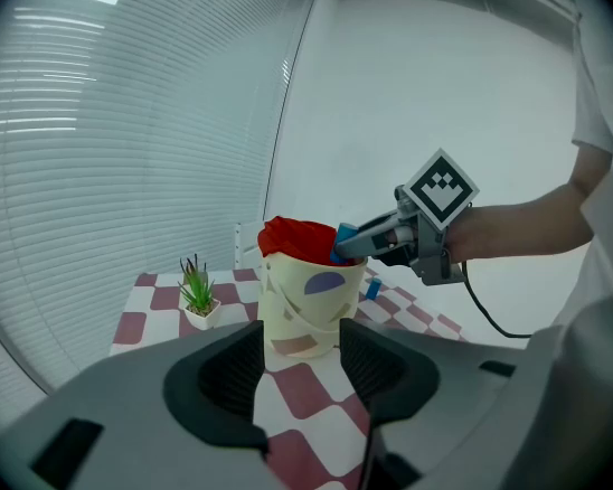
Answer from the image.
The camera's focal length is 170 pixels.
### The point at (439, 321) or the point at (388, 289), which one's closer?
Of the point at (388, 289) and the point at (439, 321), the camera is closer to the point at (439, 321).

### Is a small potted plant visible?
Yep

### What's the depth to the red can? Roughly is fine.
I don't see the red can anywhere in the frame.

